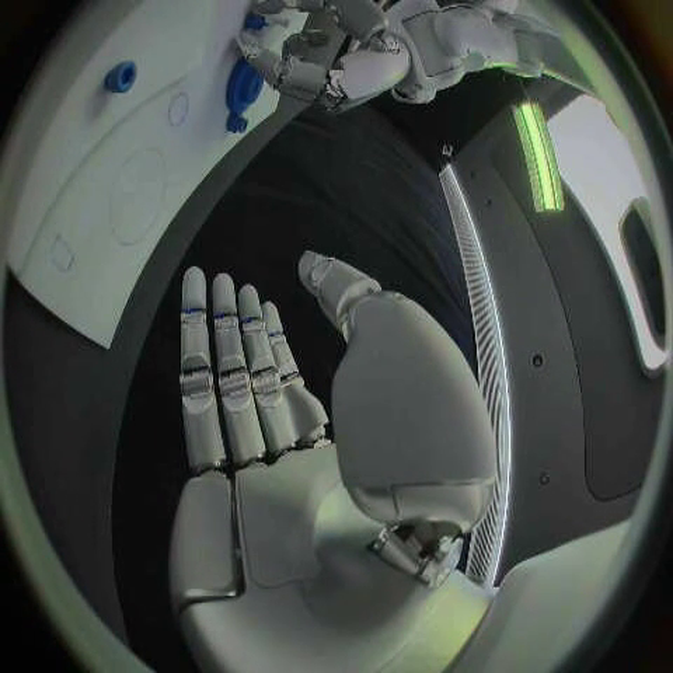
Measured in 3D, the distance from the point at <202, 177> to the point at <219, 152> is 3.6 cm.
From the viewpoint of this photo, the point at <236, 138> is 18.5 cm away.
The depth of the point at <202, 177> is 16.4 cm.
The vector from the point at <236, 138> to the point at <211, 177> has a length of 5.9 cm.
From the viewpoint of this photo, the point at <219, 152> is 16.9 cm away.
